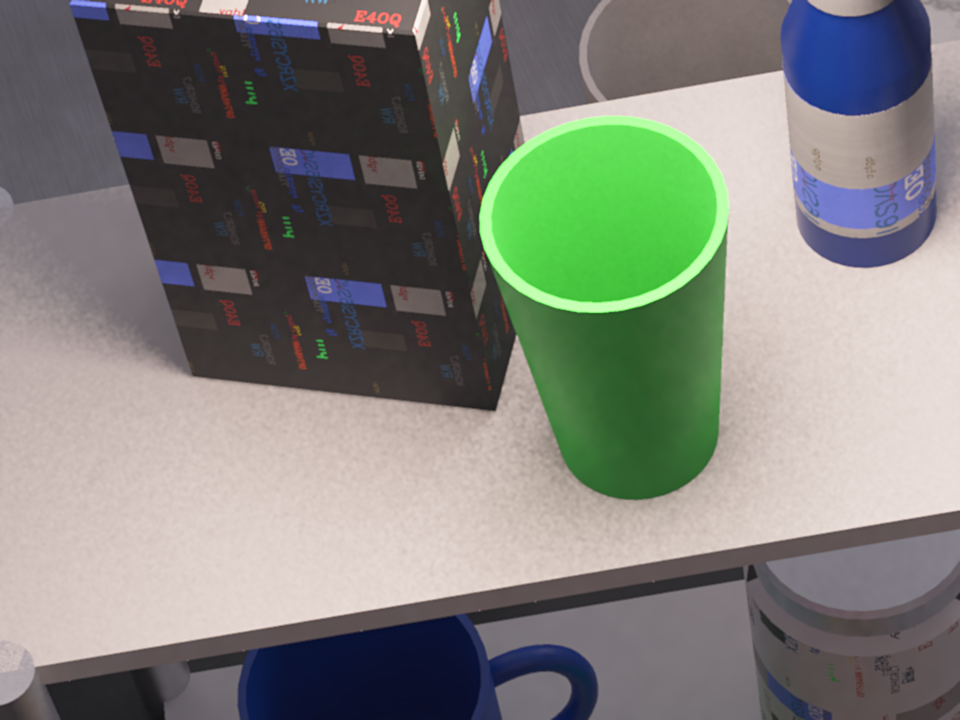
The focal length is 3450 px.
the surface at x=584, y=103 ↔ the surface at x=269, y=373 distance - 65.2 inches
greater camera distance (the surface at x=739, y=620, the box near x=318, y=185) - the surface at x=739, y=620
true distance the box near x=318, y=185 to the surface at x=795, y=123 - 5.8 inches
